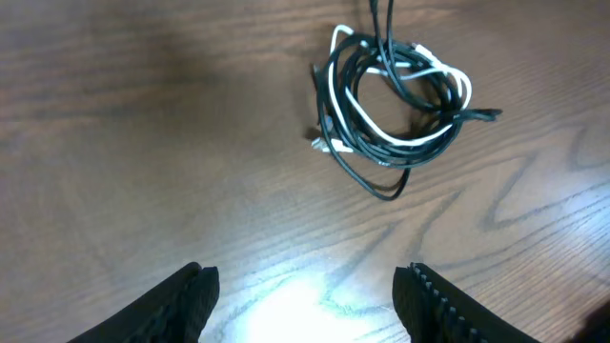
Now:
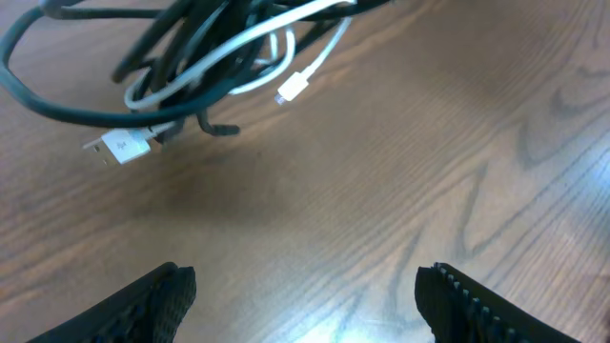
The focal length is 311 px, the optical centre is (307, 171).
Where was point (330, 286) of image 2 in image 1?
[369, 210]
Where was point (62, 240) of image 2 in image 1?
[127, 77]
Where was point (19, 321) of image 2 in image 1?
[73, 141]
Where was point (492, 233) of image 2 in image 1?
[520, 215]
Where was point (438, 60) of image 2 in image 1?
[533, 37]
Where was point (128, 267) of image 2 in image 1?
[187, 126]
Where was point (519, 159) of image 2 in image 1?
[568, 159]
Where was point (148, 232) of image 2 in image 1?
[214, 99]
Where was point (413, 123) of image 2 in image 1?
[489, 89]
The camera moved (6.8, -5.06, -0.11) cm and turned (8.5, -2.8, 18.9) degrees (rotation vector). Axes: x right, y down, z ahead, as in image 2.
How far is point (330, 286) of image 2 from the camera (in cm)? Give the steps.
Match in image 1: (369, 210)
Lens distortion: small
With the camera's turn undone = (369, 210) rotated by (-8.5, 2.8, -18.9) degrees = (404, 232)
Disparity in x = 404 - 330 = 74 px
Pixels from centre = 404 - 307 = 97 px
Depth = (focal length · move right - pixels from centre · move ahead) / disparity = (311 · 6.8 - 97 · (-0.11)) / 74 = (2114.8 - (-10.67)) / 74 = 2125.47 / 74 = 28.7 cm
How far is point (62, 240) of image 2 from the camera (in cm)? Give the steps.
Match in image 1: (127, 77)
Lens distortion: small
With the camera's turn undone = (127, 77) rotated by (-8.5, 2.8, -18.9) degrees = (137, 184)
Disparity in x = 137 - 62 = 75 px
Pixels from centre = 137 - 307 = -170 px
Depth = (focal length · move right - pixels from centre · move ahead) / disparity = (311 · 6.8 - (-170) · (-0.11)) / 75 = (2114.8 - 18.7) / 75 = 2096.1 / 75 = 27.9 cm
